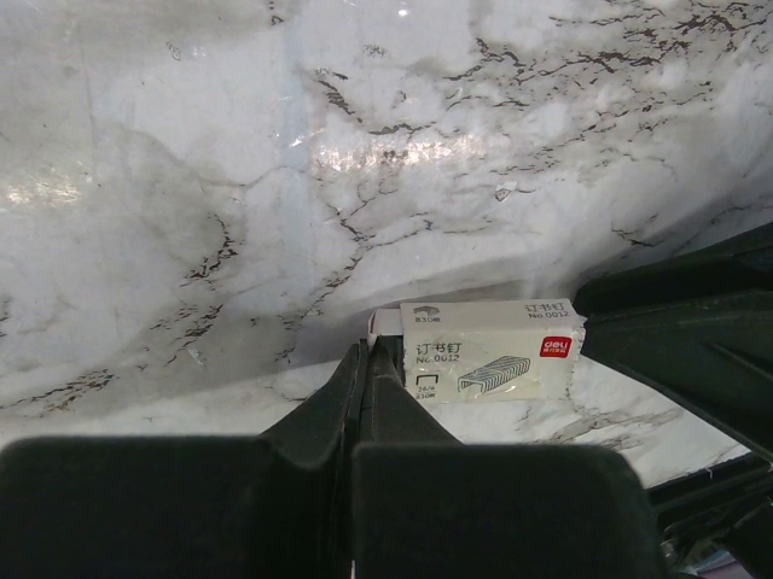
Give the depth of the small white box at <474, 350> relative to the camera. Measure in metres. approx. 0.141 metres
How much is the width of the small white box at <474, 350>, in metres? approx. 0.032 metres
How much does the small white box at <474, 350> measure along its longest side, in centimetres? approx. 5.3 centimetres
